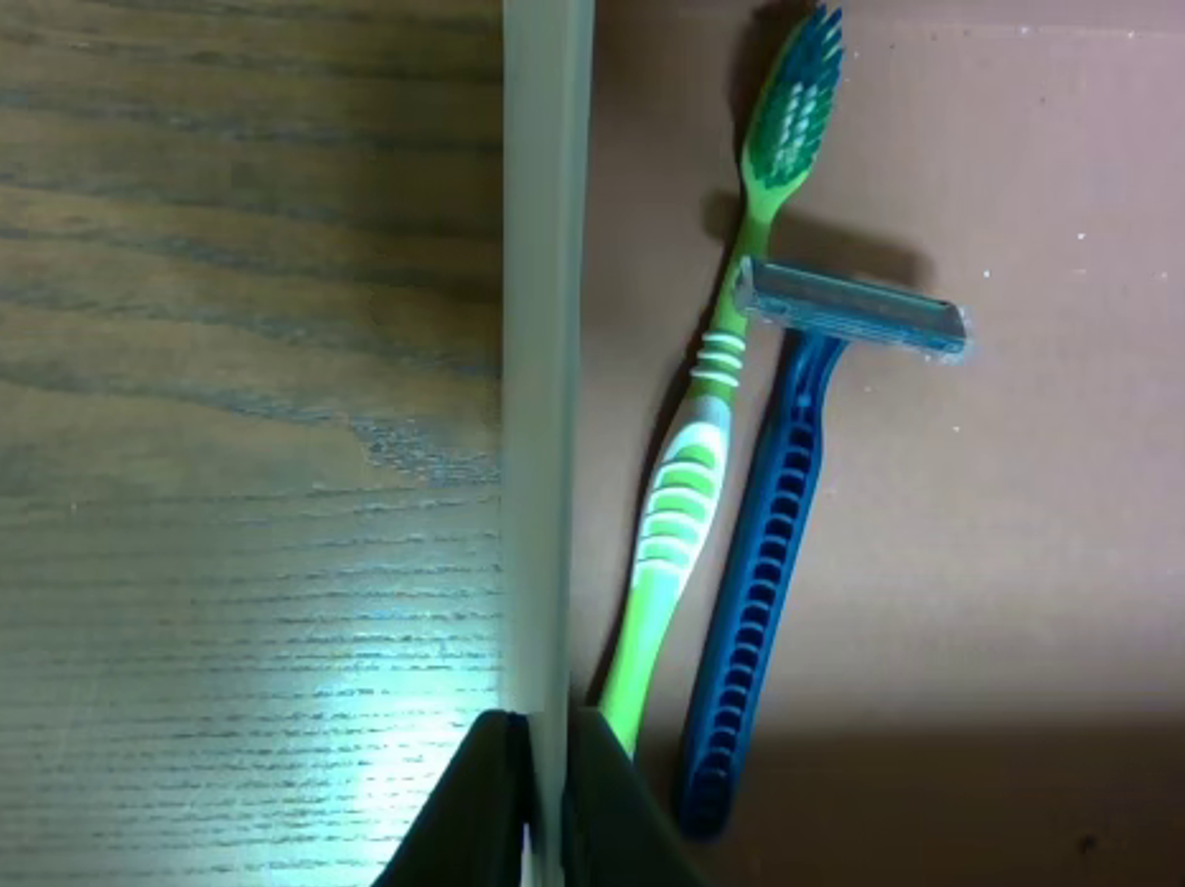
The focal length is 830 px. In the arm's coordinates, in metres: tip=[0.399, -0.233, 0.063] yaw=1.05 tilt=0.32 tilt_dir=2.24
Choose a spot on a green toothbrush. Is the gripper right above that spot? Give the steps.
Green toothbrush: at (797, 100)
Spot straight below the gripper: (474, 572)
Offset right in the image ~ 0.055 m
Offset up in the image ~ 0.088 m
Image right, in the arm's axes = (cos(yaw), sin(yaw)) = (cos(1.05), sin(1.05)) = (0.498, 0.867)
Image up, in the arm's axes = (-sin(yaw), cos(yaw)) = (-0.867, 0.498)
Move = offset right * image right + offset up * image up = 0.055 * (0.498, 0.867) + 0.088 * (-0.867, 0.498) = (-0.049, 0.092) m
New position = tip + move = (0.399, -0.233) + (-0.049, 0.092) = (0.350, -0.141) m
Distance to move = sqrt((-0.049)**2 + 0.092**2) = 0.104 m
Lined up (within 0.02 m)? 0.104 >= 0.02, so no
